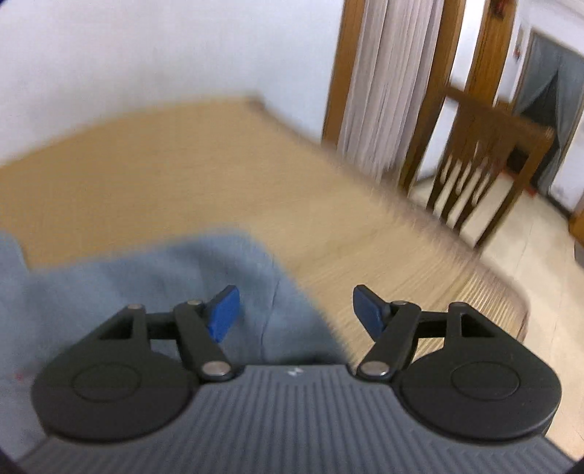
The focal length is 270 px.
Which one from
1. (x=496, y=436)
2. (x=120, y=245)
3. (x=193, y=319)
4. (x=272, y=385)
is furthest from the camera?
(x=120, y=245)

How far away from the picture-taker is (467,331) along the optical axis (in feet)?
0.269

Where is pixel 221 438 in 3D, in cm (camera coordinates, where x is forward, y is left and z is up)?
(4.0, 1.4, -3.4)

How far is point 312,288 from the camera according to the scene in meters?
0.273

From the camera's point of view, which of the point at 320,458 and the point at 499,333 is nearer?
the point at 320,458

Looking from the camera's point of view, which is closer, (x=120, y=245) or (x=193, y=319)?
(x=193, y=319)

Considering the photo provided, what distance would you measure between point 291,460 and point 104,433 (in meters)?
0.038

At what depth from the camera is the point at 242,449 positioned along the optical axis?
0.038 m

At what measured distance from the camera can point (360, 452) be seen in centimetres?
3.7

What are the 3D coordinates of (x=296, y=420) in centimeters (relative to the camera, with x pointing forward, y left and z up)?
(4.6, 0.0, -3.3)

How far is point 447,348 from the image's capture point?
64mm

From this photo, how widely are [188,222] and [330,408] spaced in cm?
32.3

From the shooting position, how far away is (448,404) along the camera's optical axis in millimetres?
45

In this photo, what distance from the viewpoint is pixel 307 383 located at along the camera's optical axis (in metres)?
0.057

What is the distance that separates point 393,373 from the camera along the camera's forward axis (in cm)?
6.0

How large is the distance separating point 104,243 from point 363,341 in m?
0.322

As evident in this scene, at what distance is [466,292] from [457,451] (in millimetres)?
324
